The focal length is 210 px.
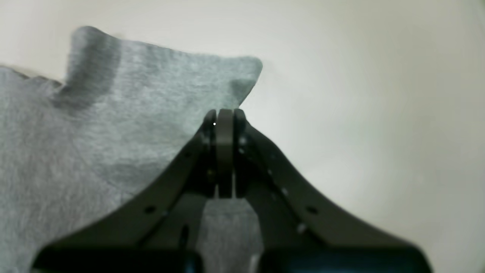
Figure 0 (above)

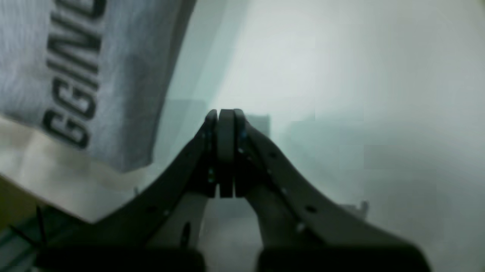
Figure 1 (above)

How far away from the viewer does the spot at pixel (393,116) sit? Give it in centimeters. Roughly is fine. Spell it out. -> fifteen centimetres
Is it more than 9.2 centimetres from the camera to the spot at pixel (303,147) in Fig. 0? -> yes
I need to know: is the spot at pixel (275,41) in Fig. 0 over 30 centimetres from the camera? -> no
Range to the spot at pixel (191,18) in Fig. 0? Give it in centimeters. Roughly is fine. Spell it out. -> nineteen centimetres
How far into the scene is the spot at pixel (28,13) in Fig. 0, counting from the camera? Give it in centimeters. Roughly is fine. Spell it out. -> eighteen centimetres
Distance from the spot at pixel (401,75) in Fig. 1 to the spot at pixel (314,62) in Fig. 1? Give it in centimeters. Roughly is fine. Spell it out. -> six centimetres
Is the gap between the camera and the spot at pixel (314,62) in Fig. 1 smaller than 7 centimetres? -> no
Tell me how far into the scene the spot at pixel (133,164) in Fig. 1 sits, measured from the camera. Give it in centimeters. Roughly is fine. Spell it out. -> seventeen centimetres
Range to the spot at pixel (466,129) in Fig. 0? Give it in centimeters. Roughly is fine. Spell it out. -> twenty-one centimetres
